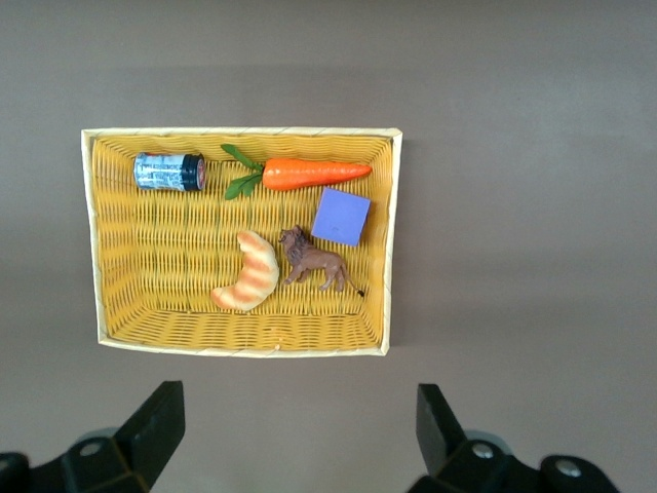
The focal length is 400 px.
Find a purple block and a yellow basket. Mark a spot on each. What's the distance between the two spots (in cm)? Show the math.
Purple block: at (341, 216), depth ≈ 49.4 cm
Yellow basket: at (165, 247), depth ≈ 55.8 cm
Difference across the image ≈ 24.8 cm
Depth difference = 55.8 - 49.4 = 6.4 cm
Distance = √(difference across the image² + depth difference²) = √(24.8² + 6.4²) = 25.6 cm
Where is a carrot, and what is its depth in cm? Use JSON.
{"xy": [281, 174], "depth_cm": 51.2}
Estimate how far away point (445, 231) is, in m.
0.557
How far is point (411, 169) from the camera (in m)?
0.545
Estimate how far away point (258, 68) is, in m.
0.527
